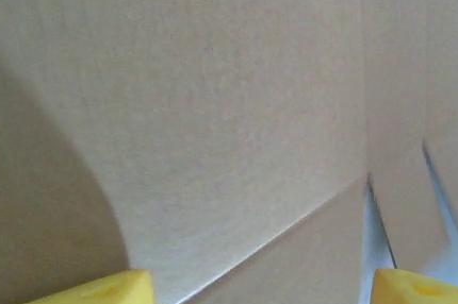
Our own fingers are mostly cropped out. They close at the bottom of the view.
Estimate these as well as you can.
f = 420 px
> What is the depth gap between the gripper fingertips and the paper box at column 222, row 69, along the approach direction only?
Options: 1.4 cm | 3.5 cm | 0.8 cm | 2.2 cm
3.5 cm
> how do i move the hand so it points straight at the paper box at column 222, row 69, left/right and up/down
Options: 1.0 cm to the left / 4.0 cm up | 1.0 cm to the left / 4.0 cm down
1.0 cm to the left / 4.0 cm up
